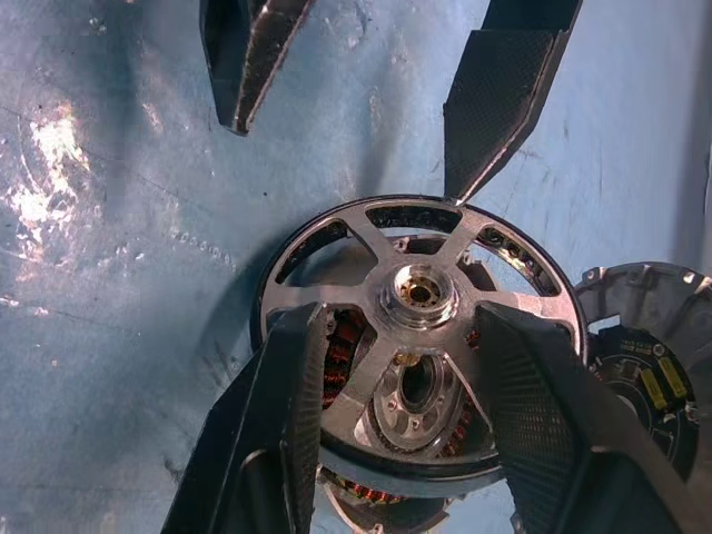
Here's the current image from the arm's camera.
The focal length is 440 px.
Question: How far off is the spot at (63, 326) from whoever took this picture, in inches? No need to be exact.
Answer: 4

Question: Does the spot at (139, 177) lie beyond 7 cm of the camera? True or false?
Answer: True

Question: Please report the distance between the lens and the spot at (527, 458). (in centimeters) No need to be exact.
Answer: 7

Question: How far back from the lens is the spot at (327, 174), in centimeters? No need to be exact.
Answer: 15

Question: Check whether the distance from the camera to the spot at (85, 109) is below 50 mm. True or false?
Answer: False

